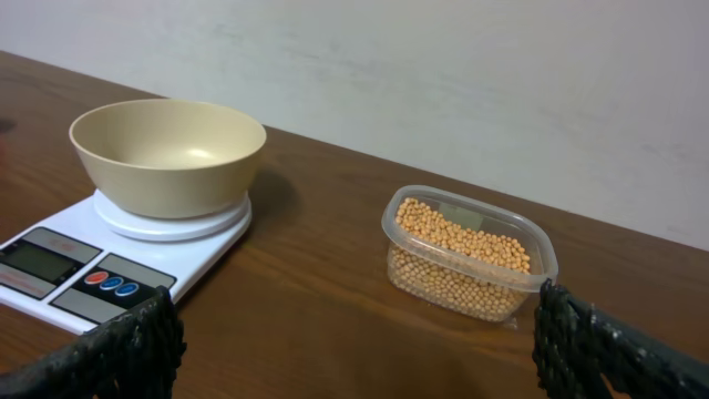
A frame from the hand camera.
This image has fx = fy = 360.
How far across, left or right, is the white scale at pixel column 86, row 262 from the jaws?

21.6 cm to the left

How far do I shift left or right to line up with the display?

25.7 cm to the left

Going 8 cm along the direction the fingers point: short of the display still?

Yes

